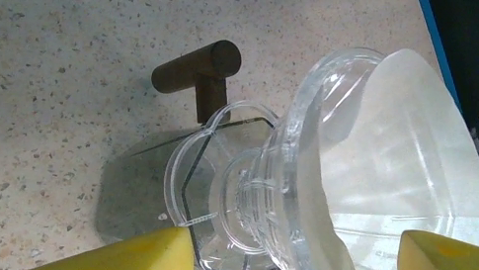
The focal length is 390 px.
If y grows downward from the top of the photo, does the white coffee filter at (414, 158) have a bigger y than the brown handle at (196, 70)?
yes

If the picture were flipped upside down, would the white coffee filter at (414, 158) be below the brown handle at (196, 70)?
no

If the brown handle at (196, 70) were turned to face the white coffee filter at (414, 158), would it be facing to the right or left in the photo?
right

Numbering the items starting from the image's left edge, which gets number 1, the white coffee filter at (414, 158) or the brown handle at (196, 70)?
the brown handle

